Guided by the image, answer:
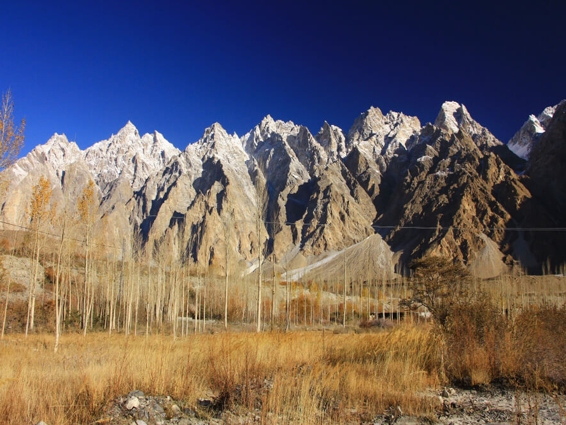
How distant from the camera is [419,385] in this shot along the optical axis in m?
5.45

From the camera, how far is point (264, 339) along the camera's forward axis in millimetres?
7981

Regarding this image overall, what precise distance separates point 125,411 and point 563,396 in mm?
6140

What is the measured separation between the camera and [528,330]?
669cm

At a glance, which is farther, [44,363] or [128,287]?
[128,287]

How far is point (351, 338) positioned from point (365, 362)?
3531mm

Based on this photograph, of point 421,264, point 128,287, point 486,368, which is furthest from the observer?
point 128,287

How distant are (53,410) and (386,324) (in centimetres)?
2803

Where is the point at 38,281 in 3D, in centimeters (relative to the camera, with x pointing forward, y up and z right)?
(3761, -790, -2777)

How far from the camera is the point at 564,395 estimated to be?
5205mm

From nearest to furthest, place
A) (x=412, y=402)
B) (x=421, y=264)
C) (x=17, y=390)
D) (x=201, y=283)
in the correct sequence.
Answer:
(x=17, y=390) < (x=412, y=402) < (x=421, y=264) < (x=201, y=283)

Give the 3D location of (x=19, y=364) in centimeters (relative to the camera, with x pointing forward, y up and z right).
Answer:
(636, -293, -507)

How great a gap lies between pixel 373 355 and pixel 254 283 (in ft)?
192

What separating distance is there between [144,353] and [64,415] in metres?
2.79

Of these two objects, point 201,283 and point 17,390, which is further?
point 201,283

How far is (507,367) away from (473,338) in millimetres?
890

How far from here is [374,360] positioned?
6853 millimetres

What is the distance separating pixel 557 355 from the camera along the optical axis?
5.87 m

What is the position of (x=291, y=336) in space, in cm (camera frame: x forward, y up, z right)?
(877, -322, 21)

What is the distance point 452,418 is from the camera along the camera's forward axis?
4508 mm

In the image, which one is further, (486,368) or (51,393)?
(486,368)

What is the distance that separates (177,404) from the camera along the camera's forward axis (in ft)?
14.8

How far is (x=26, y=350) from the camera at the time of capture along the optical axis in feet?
32.8
